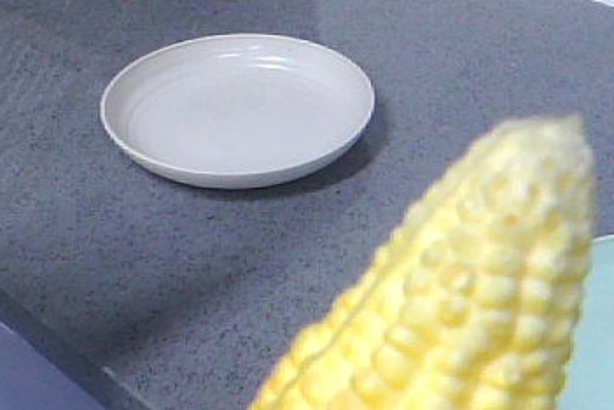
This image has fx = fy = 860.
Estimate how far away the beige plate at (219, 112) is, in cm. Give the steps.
True span ≈ 20.7 cm
Edges: (98, 112), (373, 112)
Span in pixels = 373 - 98 = 275 px
Distance = focal length * true span / span in pixels = 860 * 20.7 / 275 = 64.7 cm
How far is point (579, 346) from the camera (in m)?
0.504
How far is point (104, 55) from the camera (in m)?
0.763
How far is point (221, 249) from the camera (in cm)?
57.6
